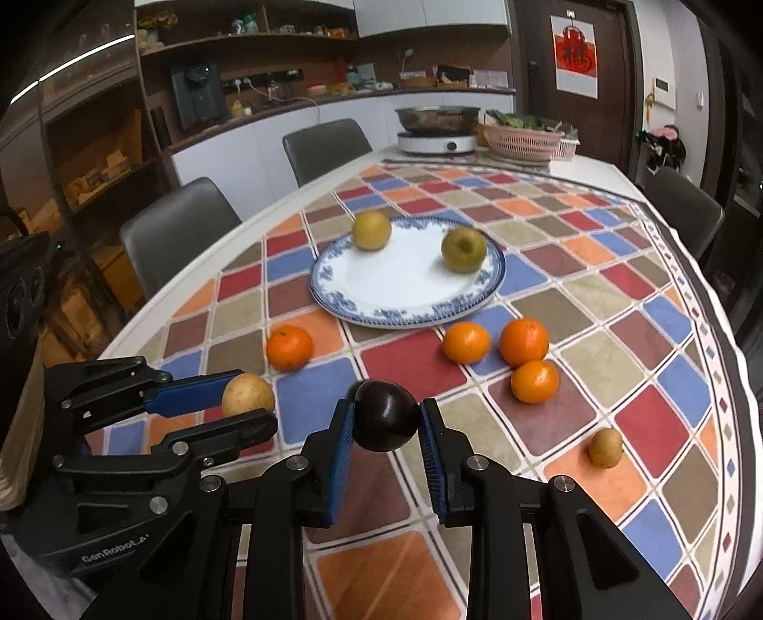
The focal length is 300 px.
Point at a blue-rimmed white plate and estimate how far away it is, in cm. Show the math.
Position in the image: (396, 287)
Edges: (310, 275), (505, 270)
Apparent size = √((505 − 310)² + (275 − 270)²) = 195 px
Physical size ≈ 20.9 cm
Depth = focal length × physical size / apparent size = 300 × 20.9 / 195 = 32.2 cm
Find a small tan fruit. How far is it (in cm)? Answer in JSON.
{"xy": [247, 392], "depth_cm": 11.8}
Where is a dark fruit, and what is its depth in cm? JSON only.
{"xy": [385, 408], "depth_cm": 10.7}
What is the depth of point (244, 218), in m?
1.02
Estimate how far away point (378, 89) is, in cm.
158.0
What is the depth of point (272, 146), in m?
1.01
